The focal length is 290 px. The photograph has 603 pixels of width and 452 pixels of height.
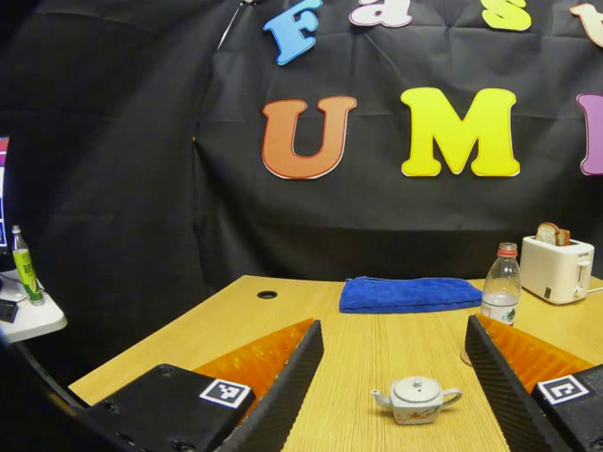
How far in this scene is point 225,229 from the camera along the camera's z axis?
0.924m

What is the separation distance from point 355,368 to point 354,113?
0.732m

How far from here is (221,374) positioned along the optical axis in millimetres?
102

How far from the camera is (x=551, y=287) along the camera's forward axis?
42.7 cm

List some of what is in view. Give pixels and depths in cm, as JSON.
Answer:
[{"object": "teapot", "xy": [416, 399], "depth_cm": 22.6}, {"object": "towel", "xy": [408, 294], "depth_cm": 58.8}]

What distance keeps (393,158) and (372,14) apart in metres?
0.612

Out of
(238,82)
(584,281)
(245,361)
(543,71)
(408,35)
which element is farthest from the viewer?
(238,82)

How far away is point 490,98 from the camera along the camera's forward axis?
1.906 feet

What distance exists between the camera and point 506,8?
1.620 ft

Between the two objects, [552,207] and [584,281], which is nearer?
[584,281]

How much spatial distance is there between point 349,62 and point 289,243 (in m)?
0.662

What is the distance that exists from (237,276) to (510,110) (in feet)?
3.335

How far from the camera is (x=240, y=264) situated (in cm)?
92.3

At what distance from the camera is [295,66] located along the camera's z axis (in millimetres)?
835

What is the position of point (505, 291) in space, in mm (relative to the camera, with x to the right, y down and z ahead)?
(263, 109, 302)

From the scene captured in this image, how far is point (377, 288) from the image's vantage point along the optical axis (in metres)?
0.642

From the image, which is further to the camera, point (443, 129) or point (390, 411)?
point (443, 129)

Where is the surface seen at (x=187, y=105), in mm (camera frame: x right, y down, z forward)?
(-428, -435, 851)
